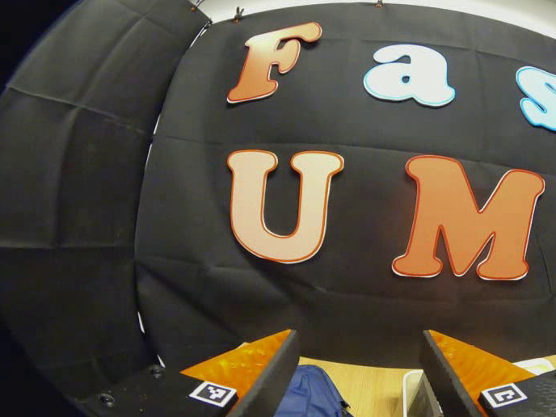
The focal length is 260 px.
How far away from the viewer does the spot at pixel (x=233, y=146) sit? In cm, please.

It's about 70.9 cm away.

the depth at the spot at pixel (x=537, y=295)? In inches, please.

I'd estimate 14.0 in.

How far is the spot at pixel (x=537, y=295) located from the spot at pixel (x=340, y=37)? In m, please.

Best guess: 1.002 m.

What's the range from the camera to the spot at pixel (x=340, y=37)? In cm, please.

Looks like 61.3 cm.

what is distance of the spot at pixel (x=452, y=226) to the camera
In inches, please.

Close to 18.6 in.

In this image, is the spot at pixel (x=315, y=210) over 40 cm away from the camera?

Yes

